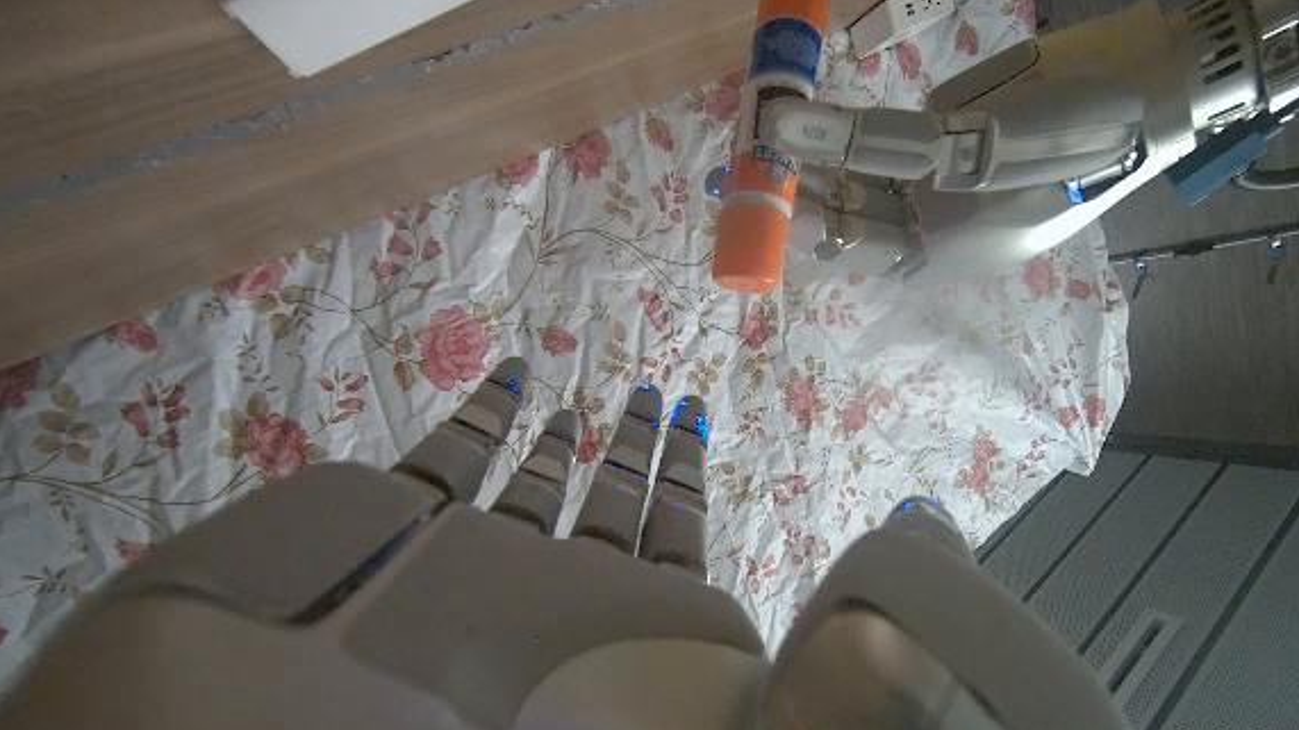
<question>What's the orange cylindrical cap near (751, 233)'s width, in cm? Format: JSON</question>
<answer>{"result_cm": 2.5}</answer>
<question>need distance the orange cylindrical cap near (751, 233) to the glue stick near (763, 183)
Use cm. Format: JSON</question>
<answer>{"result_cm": 1.7}</answer>
